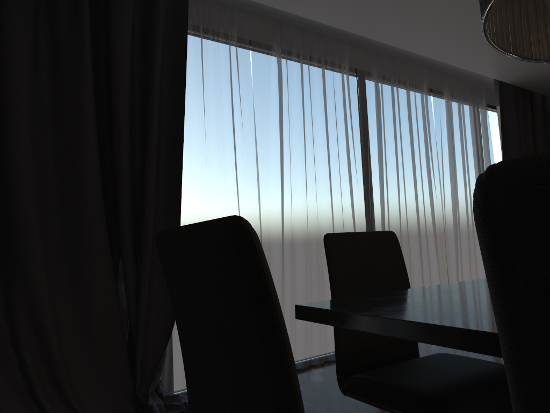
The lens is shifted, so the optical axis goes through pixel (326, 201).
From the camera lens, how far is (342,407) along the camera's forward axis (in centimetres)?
267

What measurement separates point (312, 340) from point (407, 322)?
282 centimetres

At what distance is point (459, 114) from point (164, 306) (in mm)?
3738

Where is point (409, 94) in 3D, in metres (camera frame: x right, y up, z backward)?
(0.81, 1.05, -4.64)

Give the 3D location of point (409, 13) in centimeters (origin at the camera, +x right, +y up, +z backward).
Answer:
(58, 132, -331)

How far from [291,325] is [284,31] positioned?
228 centimetres

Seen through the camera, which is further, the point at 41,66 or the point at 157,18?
the point at 157,18

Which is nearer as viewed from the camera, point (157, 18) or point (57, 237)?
point (57, 237)

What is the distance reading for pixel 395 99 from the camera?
4.57 meters

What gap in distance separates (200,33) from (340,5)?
0.97 m

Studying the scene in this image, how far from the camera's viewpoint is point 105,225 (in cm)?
261

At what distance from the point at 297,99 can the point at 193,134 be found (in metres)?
0.95

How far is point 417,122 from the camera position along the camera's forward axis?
4.70 m

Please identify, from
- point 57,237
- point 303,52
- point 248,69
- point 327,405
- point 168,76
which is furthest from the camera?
point 303,52

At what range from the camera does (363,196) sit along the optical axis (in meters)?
4.13

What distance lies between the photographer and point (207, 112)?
3293 mm

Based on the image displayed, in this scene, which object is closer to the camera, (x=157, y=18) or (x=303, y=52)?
(x=157, y=18)

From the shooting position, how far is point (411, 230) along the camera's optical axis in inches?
178

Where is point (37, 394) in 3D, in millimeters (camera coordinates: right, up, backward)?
(-1373, -913, -2242)

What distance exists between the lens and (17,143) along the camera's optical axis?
91.3 inches

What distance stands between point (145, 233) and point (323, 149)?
166 centimetres

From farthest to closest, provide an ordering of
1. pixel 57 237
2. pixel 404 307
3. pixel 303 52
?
pixel 303 52 > pixel 57 237 > pixel 404 307

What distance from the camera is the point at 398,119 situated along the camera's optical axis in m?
4.54
